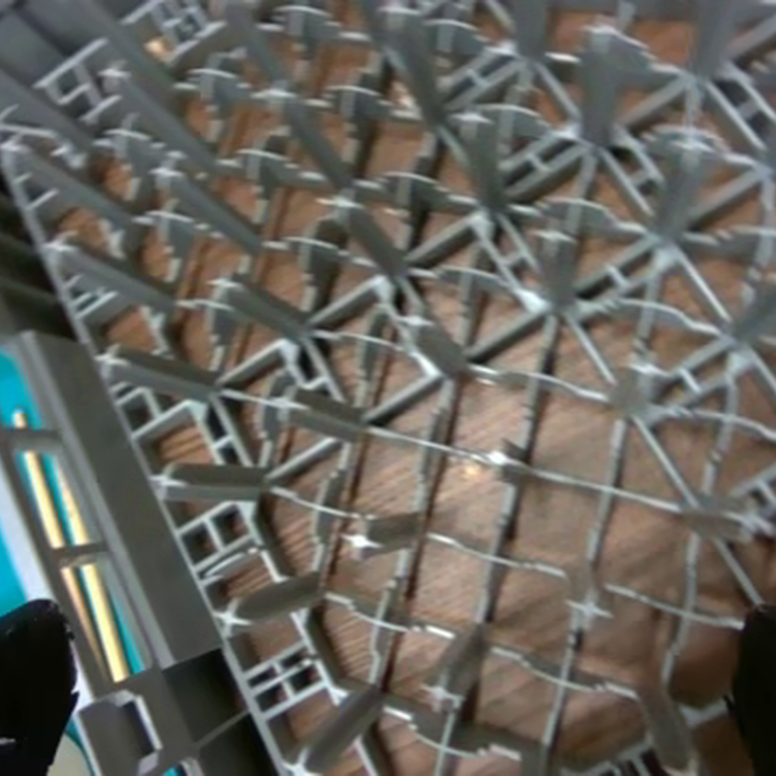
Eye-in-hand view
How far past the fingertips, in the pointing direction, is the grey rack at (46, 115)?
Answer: 11.3 inches.
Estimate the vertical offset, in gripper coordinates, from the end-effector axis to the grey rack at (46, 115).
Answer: 2.0 inches up.
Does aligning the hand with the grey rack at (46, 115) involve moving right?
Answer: No.
